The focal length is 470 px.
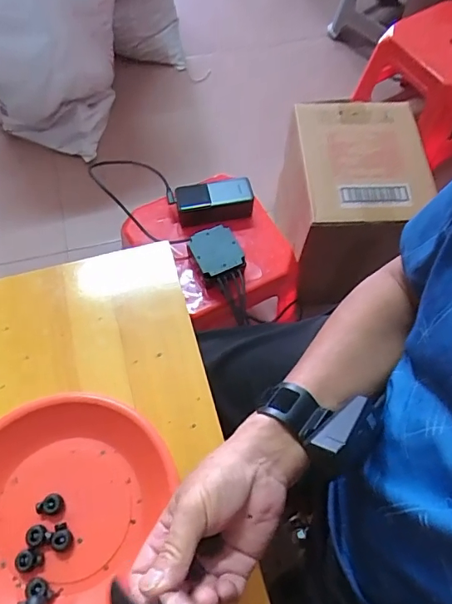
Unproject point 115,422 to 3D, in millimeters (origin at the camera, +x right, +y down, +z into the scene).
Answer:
(-104, 114, 447)

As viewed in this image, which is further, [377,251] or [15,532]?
[377,251]

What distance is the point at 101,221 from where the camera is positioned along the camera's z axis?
3.526ft

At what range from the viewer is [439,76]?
1086mm

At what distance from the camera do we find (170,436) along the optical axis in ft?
1.479

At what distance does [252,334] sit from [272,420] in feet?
0.698

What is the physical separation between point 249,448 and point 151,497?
0.415ft

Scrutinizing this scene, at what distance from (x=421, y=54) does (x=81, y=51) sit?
766 millimetres

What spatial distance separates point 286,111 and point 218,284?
2.460ft

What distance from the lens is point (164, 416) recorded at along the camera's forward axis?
1.497 ft

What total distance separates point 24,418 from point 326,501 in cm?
30.0

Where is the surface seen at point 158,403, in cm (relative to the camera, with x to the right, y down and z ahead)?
(-6.6, 9.8, 46.1)

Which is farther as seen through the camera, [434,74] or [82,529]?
[434,74]

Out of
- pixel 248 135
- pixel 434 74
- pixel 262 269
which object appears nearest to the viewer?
pixel 262 269

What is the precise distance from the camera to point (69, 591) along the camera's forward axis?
393 mm

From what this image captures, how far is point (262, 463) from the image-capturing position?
35.8cm

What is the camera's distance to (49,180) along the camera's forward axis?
117.2 centimetres

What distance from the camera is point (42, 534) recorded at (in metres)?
0.405

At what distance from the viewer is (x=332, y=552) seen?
475 mm

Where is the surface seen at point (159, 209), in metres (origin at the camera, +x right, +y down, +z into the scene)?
(-0.115, -0.159, 0.813)

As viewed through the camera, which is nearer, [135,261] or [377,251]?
[135,261]

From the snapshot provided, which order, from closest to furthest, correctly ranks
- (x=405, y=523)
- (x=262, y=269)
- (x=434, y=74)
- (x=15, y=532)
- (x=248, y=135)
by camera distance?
(x=405, y=523)
(x=15, y=532)
(x=262, y=269)
(x=434, y=74)
(x=248, y=135)

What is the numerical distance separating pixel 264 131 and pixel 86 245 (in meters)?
0.588
